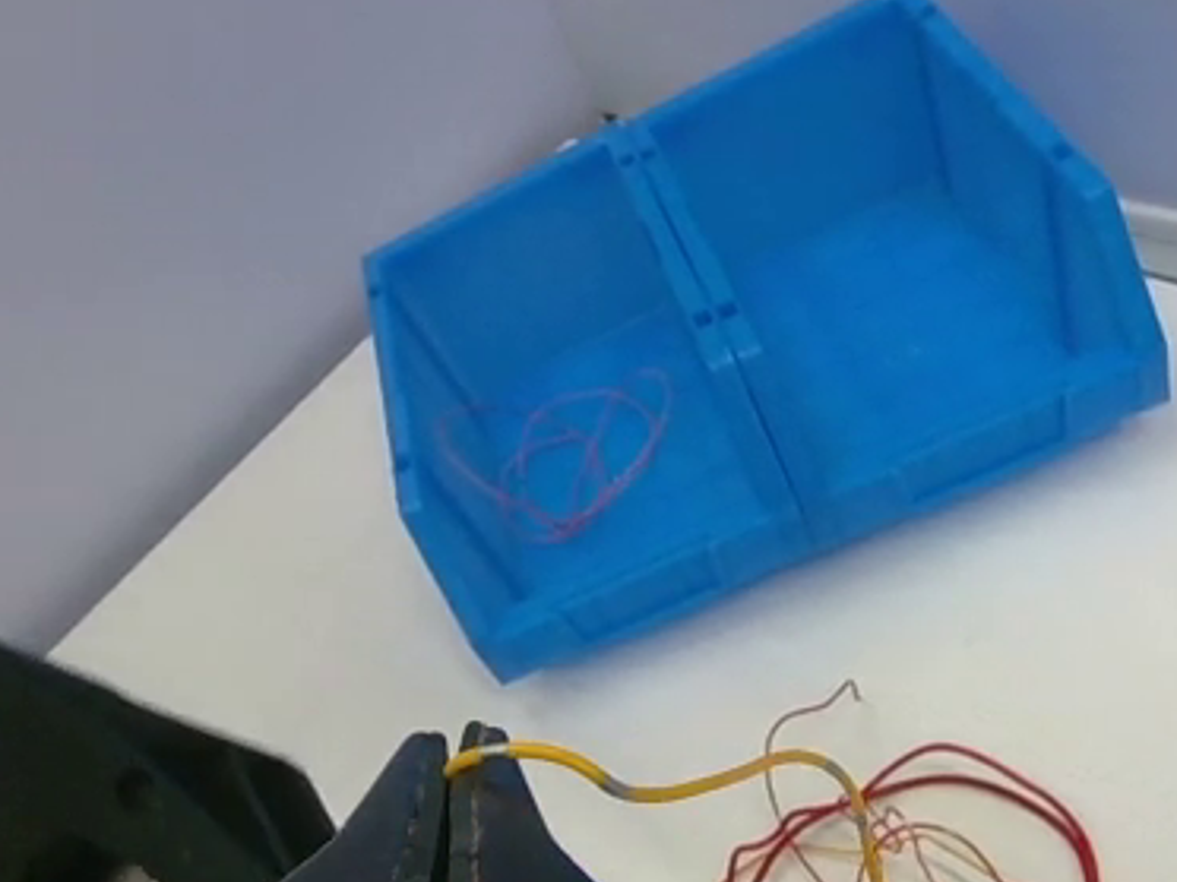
**narrower than 20 centimeters, the blue bin located at (824, 295)?**
No.

**From this vantage point, how far off is the blue bin located at (824, 295)?**
64.8 centimeters.

